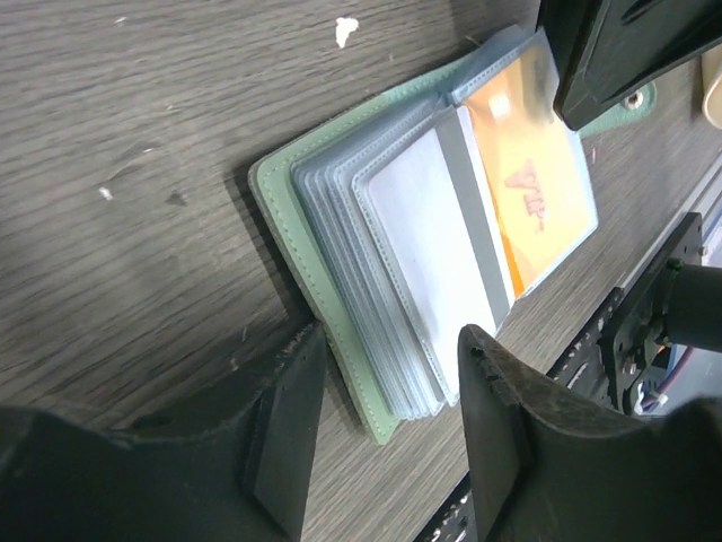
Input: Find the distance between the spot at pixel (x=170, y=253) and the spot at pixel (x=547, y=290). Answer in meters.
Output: 0.196
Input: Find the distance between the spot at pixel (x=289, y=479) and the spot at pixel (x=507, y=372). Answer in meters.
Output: 0.050
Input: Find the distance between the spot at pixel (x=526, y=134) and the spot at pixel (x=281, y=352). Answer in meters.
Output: 0.119
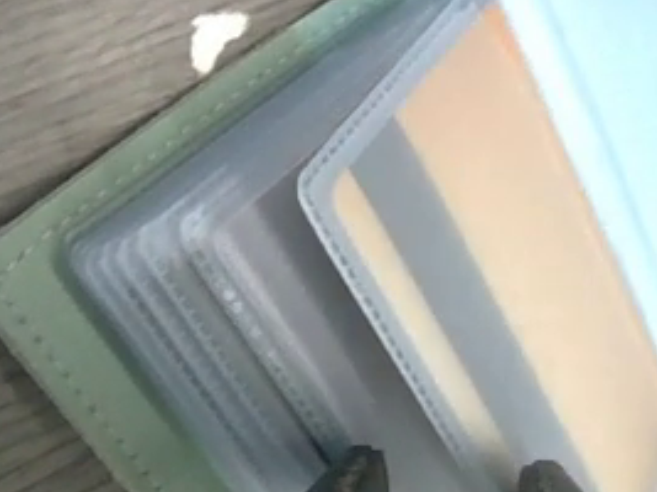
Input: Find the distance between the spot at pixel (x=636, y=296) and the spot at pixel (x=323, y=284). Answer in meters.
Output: 0.067
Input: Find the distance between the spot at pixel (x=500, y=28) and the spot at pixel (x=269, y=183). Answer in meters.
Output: 0.049
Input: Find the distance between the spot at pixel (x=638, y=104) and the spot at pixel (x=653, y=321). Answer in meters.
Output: 0.038
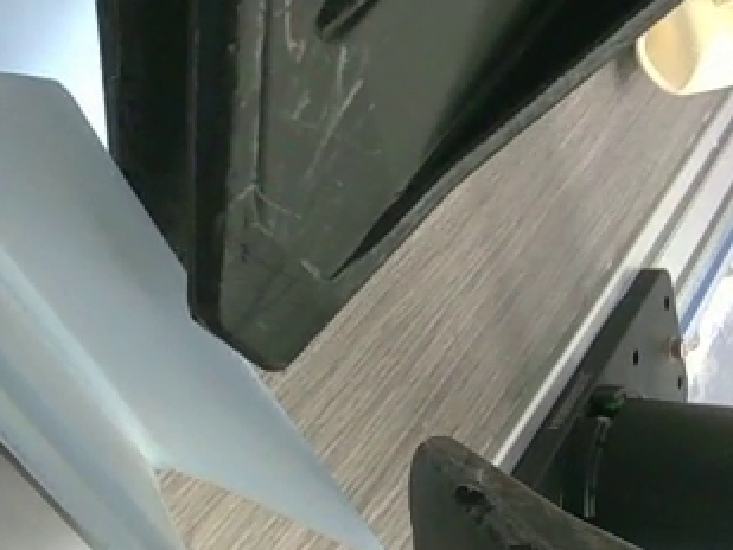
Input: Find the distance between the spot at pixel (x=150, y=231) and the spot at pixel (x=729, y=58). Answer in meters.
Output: 0.332
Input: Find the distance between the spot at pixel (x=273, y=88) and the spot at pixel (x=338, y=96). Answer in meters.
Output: 0.008
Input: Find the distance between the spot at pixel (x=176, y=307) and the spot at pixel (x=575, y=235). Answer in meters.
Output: 0.278
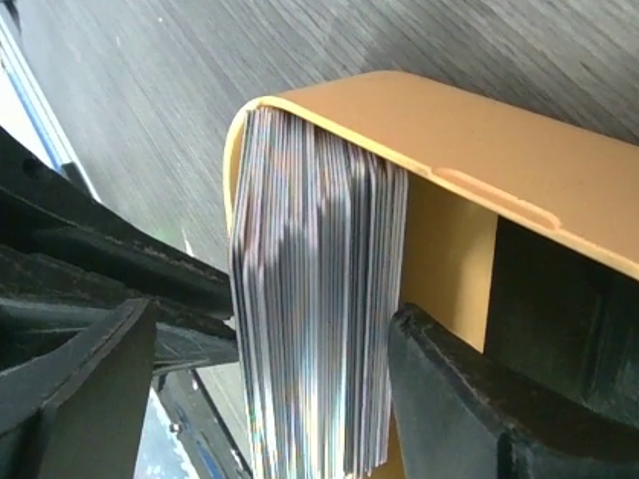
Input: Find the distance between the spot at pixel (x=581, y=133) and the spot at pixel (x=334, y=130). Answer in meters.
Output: 0.048
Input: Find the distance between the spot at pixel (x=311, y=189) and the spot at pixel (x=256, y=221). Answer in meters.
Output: 0.014
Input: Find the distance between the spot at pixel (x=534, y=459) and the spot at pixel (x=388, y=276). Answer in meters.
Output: 0.084
